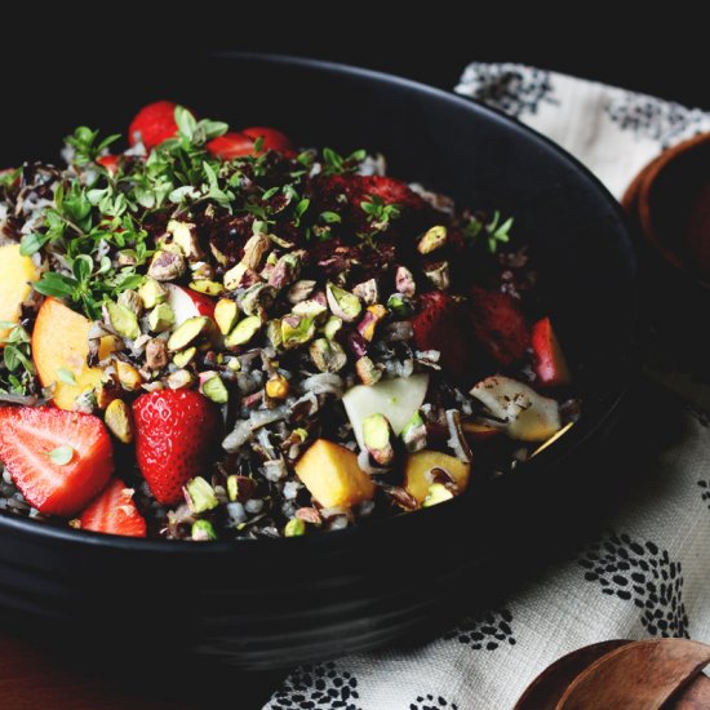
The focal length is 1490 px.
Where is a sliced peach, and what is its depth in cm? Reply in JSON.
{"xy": [66, 353], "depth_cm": 46.6}
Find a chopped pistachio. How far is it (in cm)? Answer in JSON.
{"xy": [120, 421], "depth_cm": 44.5}
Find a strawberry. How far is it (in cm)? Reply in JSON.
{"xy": [174, 439], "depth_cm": 43.9}
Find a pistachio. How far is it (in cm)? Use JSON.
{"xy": [378, 439], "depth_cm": 44.4}
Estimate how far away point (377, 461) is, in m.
0.445
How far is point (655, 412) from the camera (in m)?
0.538
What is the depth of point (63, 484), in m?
0.438
